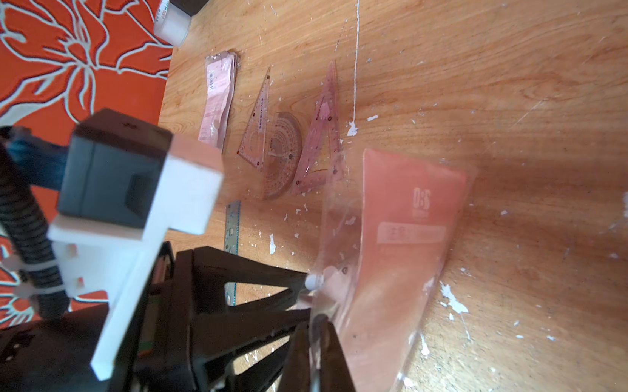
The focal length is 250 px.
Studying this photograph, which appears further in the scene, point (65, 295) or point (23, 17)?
point (23, 17)

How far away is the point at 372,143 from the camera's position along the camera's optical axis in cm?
21.5

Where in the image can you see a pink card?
[404, 247]

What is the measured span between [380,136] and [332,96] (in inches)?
2.83

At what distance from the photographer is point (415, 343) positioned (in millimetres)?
170

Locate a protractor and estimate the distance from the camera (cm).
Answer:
[281, 156], 29.1 cm

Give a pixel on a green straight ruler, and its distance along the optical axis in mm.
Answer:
(232, 227), 332 mm

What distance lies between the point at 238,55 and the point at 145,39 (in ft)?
1.298

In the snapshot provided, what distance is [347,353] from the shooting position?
0.537ft

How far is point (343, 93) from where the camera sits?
24.4cm

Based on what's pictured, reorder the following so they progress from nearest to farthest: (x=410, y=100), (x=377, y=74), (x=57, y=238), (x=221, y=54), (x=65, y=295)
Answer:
(x=57, y=238), (x=65, y=295), (x=410, y=100), (x=377, y=74), (x=221, y=54)

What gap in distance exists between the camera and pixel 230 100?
0.385m

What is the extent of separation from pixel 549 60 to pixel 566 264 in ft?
0.354

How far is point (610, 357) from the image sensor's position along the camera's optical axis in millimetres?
116

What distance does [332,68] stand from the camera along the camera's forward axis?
0.848 ft

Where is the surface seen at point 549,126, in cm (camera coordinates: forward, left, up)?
(14.1, -13.3, 3.7)

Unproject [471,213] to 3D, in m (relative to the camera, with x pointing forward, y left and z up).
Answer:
(0.160, -0.100, -0.010)

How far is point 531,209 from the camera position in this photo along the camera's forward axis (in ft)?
0.463

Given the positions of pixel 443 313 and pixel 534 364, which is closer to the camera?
pixel 534 364
